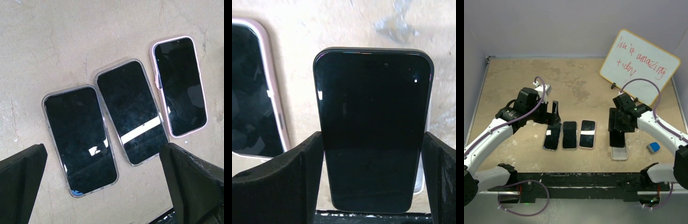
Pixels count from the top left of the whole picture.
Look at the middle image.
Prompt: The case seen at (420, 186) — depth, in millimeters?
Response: 246 millimetres

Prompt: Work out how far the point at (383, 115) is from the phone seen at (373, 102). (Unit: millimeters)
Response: 11 millimetres

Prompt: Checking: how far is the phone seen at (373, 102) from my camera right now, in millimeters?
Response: 126 millimetres

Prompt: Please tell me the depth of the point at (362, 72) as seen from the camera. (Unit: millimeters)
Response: 119 millimetres

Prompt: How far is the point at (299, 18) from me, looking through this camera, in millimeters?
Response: 179 millimetres

